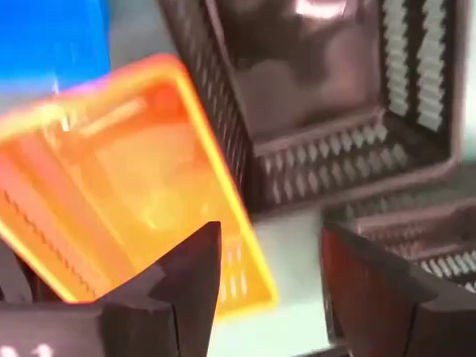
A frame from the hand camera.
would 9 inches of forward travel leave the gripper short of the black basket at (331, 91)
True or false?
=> false
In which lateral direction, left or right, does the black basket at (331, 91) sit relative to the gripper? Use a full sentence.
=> Horizontally, the black basket at (331, 91) is offset from the gripper to the right.
